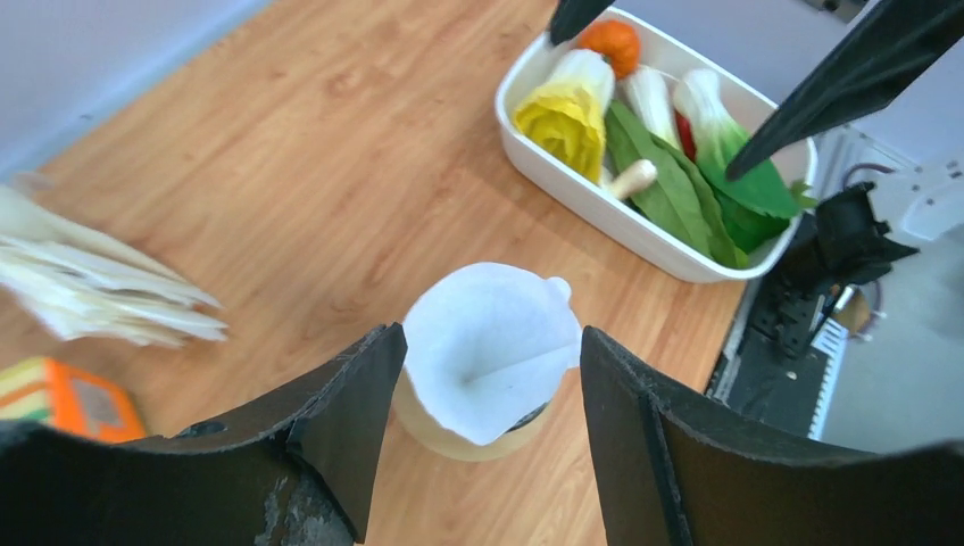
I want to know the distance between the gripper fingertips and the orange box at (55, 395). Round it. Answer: Distance from the fingertips to the orange box: 13 inches.
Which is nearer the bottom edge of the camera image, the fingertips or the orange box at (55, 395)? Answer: The orange box at (55, 395) is closer to the bottom edge than the fingertips.
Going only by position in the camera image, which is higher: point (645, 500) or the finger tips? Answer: The finger tips are higher in the camera image.
